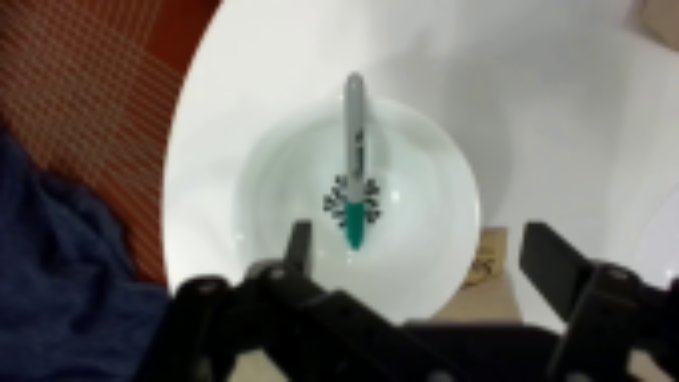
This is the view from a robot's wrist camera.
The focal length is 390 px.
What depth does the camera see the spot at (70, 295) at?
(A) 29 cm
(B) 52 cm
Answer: (B)
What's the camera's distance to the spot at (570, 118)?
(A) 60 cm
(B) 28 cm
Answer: (B)
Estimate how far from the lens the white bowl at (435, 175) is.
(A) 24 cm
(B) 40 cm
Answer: (A)
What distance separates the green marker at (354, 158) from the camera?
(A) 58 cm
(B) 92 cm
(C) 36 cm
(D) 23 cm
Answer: (D)
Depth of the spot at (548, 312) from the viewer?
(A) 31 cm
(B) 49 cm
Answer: (A)
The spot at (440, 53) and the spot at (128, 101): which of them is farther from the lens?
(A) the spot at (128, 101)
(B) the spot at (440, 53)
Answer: (A)
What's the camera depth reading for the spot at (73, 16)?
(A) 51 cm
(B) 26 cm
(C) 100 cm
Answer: (A)
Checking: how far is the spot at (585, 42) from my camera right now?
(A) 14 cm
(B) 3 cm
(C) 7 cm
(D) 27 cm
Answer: (D)
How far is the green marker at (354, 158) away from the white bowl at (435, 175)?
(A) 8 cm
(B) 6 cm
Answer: (B)
